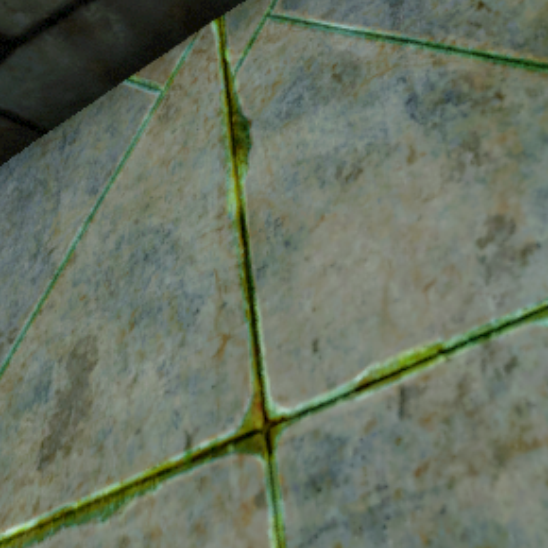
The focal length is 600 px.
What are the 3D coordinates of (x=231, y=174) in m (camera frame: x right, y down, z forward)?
(-0.06, -0.16, 0.96)

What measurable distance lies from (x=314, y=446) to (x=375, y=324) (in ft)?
0.51

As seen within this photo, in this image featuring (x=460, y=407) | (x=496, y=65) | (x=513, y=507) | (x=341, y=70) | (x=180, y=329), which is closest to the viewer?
(x=513, y=507)

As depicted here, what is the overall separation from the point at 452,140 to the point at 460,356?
0.27 m

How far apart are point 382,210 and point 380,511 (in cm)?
34

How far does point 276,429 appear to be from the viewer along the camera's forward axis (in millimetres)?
797

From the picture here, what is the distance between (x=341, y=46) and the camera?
0.90 metres

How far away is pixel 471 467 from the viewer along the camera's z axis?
2.10 ft

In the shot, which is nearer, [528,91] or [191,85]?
[528,91]

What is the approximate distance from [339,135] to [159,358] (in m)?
0.41

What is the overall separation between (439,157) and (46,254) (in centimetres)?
76

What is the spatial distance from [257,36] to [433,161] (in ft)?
1.47

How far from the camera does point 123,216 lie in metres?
1.09

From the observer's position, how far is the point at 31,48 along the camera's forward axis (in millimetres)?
1110

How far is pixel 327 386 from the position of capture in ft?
2.52

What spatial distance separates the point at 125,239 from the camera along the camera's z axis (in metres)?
1.07

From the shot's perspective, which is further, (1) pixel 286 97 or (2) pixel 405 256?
(1) pixel 286 97

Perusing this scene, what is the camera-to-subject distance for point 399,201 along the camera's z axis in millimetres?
765

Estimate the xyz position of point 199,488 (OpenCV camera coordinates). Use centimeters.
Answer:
(-8, 25, 85)

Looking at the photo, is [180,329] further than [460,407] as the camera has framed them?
Yes

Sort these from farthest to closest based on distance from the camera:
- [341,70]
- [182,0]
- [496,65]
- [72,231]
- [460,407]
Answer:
1. [72,231]
2. [182,0]
3. [341,70]
4. [496,65]
5. [460,407]

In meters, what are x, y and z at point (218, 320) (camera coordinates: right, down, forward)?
(-0.07, 0.06, 0.90)

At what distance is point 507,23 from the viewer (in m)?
0.73
